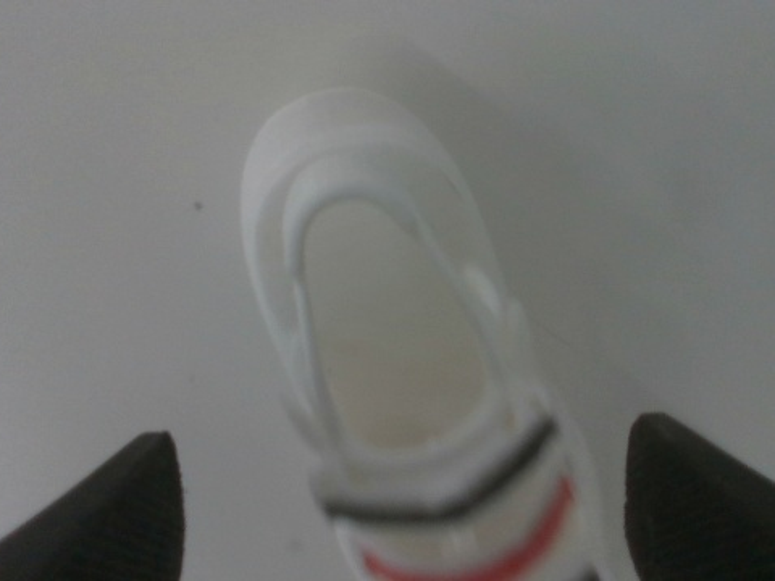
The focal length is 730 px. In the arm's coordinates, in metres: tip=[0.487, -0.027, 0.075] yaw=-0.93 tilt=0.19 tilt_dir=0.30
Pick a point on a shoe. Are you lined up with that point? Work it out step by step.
Shoe: at (389, 323)
Spot straight below the gripper: (398, 378)
Gap right in the picture ≈ 0.000 m
Gap up in the picture ≈ 0.013 m
Picture right, in the arm's axes = (cos(yaw), sin(yaw)) = (cos(-0.93), sin(-0.93)) = (0.598, -0.802)
Picture up, in the arm's axes = (-sin(yaw), cos(yaw)) = (0.802, 0.598)
Move = gap right × picture right + gap up × picture up = 0.000 × (0.598, -0.802) + 0.013 × (0.802, 0.598) = (0.010, 0.008) m
Target = tip + move = (0.487, -0.027) + (0.010, 0.008) = (0.497, -0.019) m
Length of the move = √(0.010² + 0.008²) = 0.013 m
Lined up (within 0.02 m)? 0.013 < 0.02, so yes
